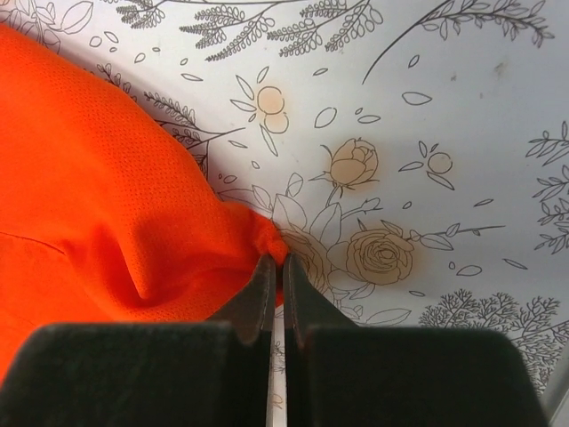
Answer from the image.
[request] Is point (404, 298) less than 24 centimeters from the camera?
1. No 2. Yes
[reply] 2. Yes
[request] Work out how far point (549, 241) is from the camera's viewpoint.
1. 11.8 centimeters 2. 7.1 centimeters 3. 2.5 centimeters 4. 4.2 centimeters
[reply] 1. 11.8 centimeters
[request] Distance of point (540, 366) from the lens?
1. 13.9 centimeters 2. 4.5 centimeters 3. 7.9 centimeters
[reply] 1. 13.9 centimeters
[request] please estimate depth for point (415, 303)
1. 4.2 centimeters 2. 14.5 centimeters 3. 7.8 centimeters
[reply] 2. 14.5 centimeters
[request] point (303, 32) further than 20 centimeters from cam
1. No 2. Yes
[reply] 1. No
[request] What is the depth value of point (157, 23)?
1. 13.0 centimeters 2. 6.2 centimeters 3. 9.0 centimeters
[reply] 1. 13.0 centimeters
